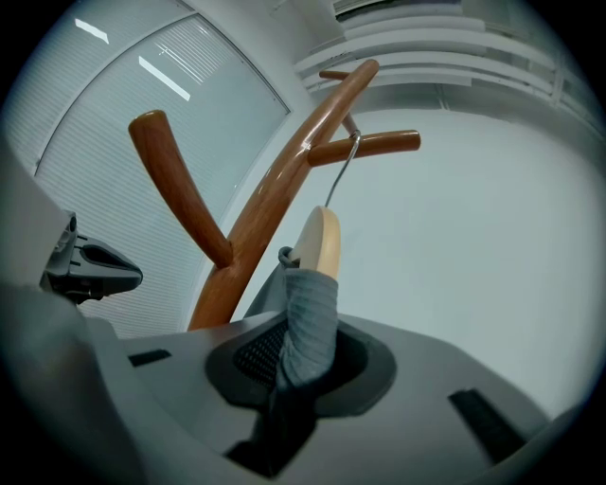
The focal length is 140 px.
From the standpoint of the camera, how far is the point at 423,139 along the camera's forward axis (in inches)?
19.92

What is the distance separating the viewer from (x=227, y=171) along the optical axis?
2.275 feet

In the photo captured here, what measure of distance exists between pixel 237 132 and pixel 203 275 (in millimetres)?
848

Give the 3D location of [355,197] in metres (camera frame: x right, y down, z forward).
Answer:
(0.234, -0.187, 0.625)

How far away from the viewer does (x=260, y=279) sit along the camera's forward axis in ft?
2.506

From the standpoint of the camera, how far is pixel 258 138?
2.454 feet

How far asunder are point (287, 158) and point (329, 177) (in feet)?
2.344

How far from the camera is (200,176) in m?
0.601

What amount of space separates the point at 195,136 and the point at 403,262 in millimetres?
1062

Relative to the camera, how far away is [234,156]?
690 millimetres

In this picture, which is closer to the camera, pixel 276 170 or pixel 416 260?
pixel 276 170

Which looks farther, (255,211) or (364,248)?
(364,248)

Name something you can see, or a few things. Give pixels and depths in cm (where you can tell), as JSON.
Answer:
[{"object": "hanger", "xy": [321, 242]}, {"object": "garment", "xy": [310, 317]}, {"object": "peg", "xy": [369, 147], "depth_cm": 10.8}]

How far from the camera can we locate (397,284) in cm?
41.3

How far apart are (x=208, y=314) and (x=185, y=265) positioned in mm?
784

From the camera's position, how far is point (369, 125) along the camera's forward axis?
73.9 cm

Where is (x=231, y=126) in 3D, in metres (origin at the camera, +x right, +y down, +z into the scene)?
(-0.404, -0.616, 0.618)

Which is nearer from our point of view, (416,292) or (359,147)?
(359,147)
